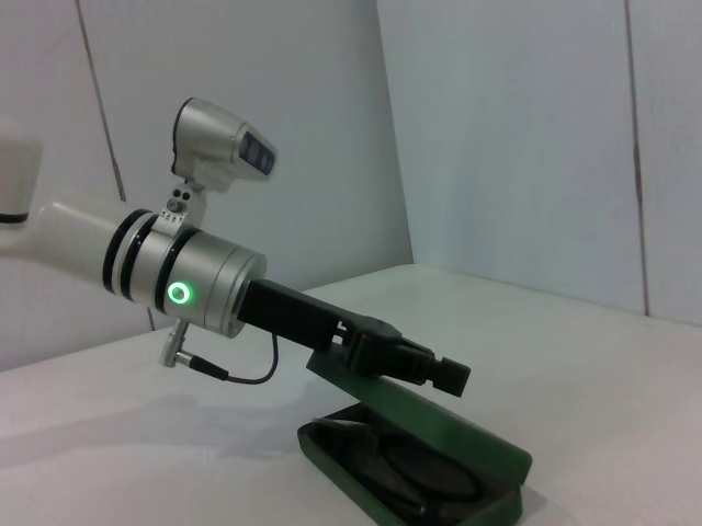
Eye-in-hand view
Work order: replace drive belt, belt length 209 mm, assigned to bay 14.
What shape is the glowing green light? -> The glowing green light is ring-shaped.
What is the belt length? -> 209 mm
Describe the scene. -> A silver and white robot arm with a black gripper reaches in from the left, with a camera-like device mounted on top of it. Its gripper is at the raised lid of a green case, which has dark items inside. Pale panels stand behind the white surface.
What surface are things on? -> A plain white tabletop
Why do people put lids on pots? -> A lid traps heat and steam, so food cooks faster and less water boils away.
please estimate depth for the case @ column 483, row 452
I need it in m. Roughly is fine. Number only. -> 0.37
